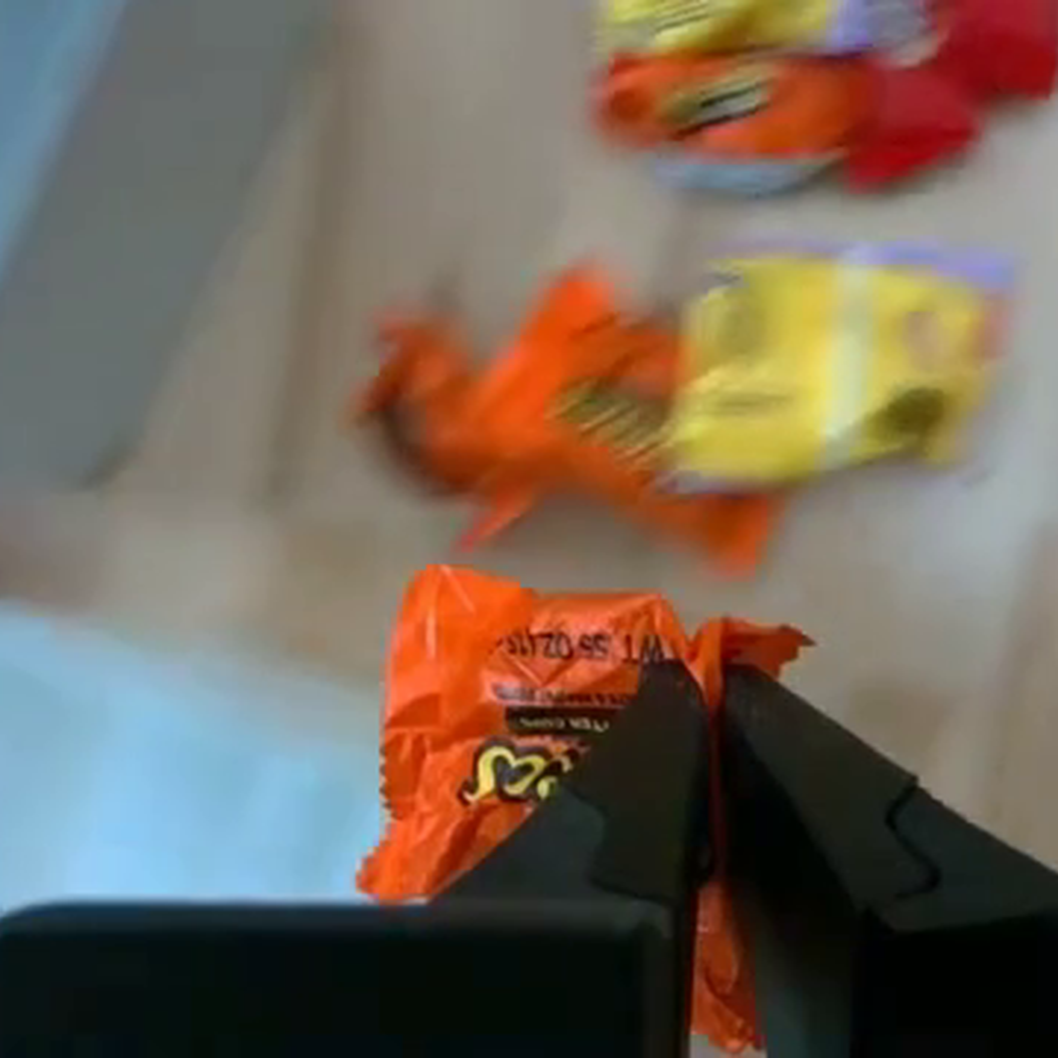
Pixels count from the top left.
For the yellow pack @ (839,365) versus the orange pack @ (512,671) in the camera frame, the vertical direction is up.
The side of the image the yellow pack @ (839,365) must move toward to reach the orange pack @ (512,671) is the left.
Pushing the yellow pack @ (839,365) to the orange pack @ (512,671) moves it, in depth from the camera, closer
